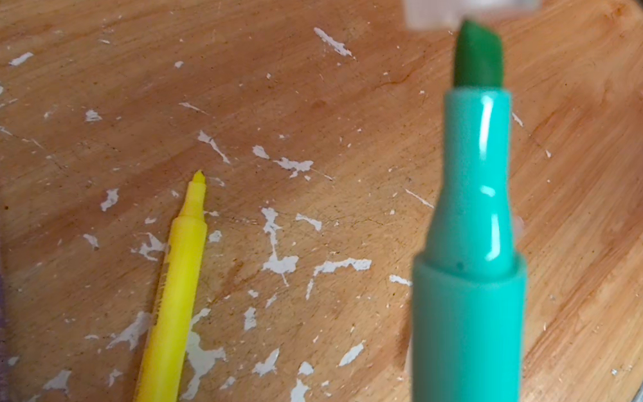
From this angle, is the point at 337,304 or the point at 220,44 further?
the point at 220,44

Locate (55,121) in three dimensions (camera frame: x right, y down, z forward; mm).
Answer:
(-124, -36, 265)

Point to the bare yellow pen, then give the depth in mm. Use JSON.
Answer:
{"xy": [167, 320], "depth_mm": 219}

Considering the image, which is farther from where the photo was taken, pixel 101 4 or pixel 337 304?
pixel 101 4

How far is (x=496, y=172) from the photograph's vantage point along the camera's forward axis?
0.147ft

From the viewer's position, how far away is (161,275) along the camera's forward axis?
0.239m

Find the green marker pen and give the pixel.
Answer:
[469,368]

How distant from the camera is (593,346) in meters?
0.237

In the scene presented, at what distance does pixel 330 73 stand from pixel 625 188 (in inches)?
9.15

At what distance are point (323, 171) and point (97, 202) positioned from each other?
0.109 meters

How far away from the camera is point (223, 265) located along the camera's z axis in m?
0.242

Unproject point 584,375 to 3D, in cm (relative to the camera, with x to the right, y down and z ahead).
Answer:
(15.9, 10.1, 23.0)

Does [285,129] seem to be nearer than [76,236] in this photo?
No

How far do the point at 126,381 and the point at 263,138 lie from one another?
0.130 m

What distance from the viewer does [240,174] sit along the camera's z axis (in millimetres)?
262

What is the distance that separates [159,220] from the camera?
0.816 feet

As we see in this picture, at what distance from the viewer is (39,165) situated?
0.838 feet

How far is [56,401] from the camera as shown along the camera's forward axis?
21.8 cm

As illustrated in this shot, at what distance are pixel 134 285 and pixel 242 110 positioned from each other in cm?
10.4
